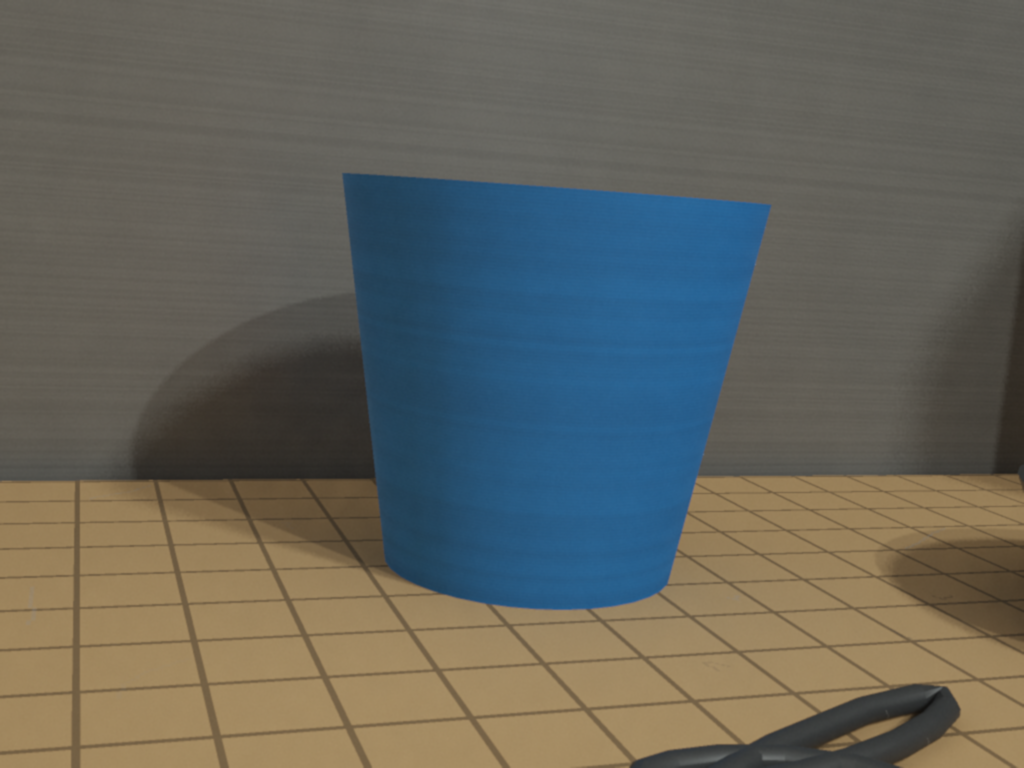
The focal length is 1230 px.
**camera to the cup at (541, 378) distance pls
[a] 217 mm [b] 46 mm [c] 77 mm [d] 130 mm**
[a] 217 mm

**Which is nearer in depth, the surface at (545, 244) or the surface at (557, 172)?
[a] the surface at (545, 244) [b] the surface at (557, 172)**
[a] the surface at (545, 244)

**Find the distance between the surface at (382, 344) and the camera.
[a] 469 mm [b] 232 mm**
[b] 232 mm

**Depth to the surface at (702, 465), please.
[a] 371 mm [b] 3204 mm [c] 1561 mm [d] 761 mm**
[a] 371 mm

